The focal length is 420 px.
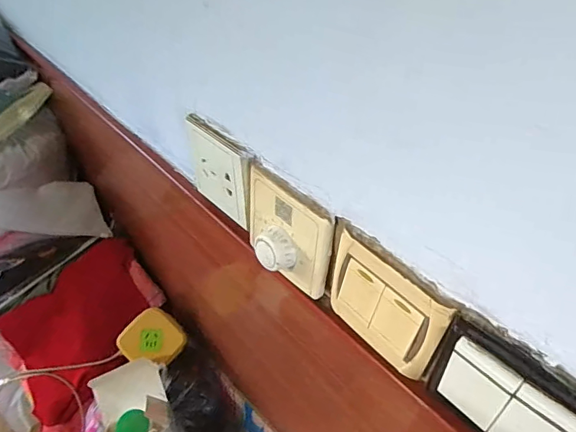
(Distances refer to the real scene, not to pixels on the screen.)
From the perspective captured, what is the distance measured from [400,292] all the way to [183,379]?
0.541 metres

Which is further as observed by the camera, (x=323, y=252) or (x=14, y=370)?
(x=14, y=370)

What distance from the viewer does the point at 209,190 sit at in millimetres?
402

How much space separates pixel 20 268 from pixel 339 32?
78.1 cm

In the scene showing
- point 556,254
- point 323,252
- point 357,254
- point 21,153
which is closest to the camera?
point 357,254

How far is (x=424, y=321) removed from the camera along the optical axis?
0.817 ft

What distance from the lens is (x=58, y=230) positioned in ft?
2.769

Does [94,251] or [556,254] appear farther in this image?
[94,251]

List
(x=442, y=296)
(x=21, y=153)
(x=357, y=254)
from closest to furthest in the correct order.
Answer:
(x=442, y=296) → (x=357, y=254) → (x=21, y=153)

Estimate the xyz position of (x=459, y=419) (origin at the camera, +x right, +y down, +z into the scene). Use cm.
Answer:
(11.0, 13.0, 27.0)

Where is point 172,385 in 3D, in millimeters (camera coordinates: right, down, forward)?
(-185, 272, 675)

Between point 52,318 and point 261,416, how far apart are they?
43.9cm

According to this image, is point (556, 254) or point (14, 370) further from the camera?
point (14, 370)

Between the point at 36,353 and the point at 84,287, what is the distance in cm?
14.8

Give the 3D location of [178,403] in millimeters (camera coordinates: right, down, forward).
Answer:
(-177, 304, 681)

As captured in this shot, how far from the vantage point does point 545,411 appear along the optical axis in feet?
0.682

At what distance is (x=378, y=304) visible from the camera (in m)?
0.271

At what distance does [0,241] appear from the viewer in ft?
2.413

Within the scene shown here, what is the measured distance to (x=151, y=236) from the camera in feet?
2.591

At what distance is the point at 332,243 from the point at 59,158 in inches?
29.42

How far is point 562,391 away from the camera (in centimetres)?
20.2

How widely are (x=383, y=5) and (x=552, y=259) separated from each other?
0.591m

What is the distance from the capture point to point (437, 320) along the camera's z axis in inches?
9.51
